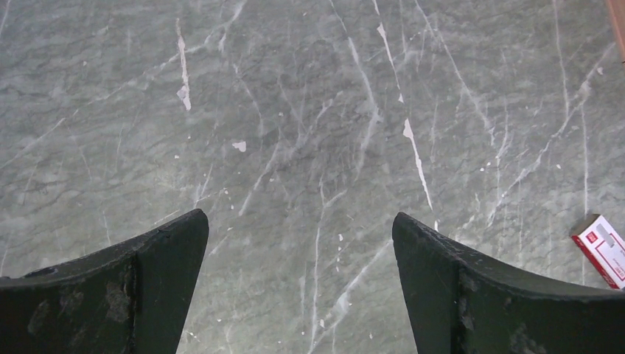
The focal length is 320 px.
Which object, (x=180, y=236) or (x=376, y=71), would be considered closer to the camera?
(x=180, y=236)

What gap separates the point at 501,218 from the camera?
1.108 ft

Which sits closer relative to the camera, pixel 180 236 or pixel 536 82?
pixel 180 236

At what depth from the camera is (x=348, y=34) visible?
0.36m

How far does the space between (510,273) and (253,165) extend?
267 mm

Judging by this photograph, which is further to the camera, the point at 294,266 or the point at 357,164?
the point at 357,164

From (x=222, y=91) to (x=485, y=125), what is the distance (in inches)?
11.41

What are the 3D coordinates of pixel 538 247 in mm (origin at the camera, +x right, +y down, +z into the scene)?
(242, 73, 336)

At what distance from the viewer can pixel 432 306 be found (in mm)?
99

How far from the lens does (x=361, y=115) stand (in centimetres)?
34.2

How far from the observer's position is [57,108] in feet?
1.02

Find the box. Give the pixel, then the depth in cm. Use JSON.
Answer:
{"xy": [600, 250], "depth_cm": 32.9}

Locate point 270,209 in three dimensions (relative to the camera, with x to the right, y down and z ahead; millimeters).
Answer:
(-41, 30, 315)

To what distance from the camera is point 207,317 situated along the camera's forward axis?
0.29 meters

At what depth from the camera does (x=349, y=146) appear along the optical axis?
1.096ft

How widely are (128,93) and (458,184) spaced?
0.35 meters

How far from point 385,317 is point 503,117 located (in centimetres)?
25.7

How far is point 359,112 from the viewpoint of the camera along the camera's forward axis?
1.122 ft
